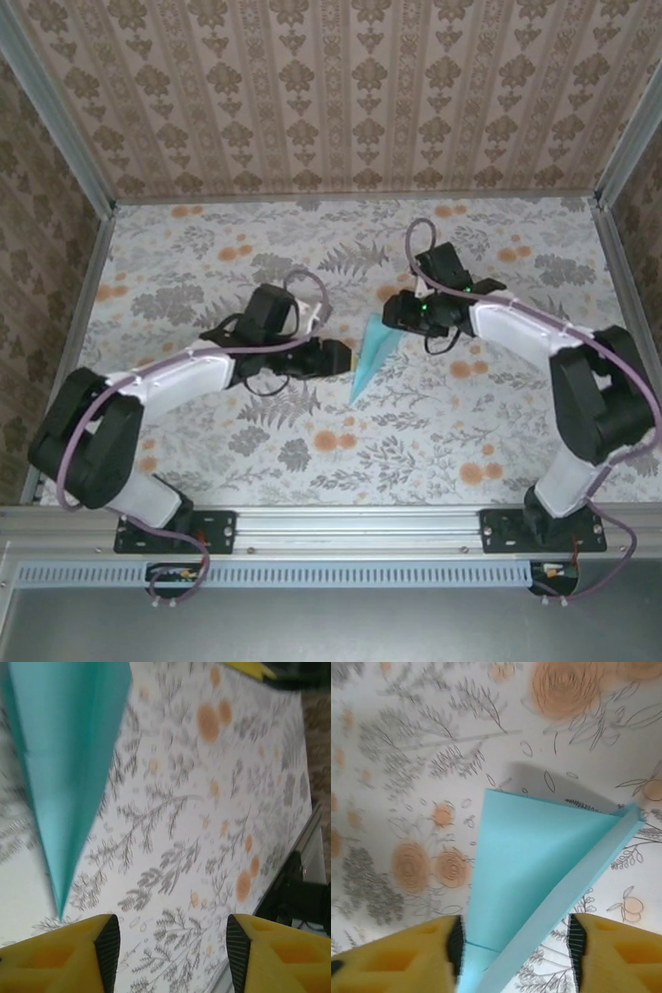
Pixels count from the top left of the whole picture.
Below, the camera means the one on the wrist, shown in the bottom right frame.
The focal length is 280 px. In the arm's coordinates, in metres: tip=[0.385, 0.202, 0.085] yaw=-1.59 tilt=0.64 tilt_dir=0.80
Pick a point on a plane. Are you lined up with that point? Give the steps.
Plane: pixel (526, 863)
Where the gripper would land if lowered vertically: (557, 895)
Gap right in the image ≈ -0.022 m
Gap up in the image ≈ 0.011 m
Image right, in the arm's axes = (cos(yaw), sin(yaw)) = (cos(-1.59), sin(-1.59)) = (-0.019, -1.000)
Image up, in the arm's axes = (-sin(yaw), cos(yaw)) = (1.000, -0.019)
Move = gap right · image right + gap up · image up = -0.022 · (-0.019, -1.000) + 0.011 · (1.000, -0.019) = (0.011, 0.022) m
Goal = tip + move = (0.385, 0.202) + (0.011, 0.022) = (0.396, 0.224) m
Length of the move = √(0.011² + 0.022²) = 0.025 m
Lined up (within 0.02 m)? 0.025 ≥ 0.02, so no
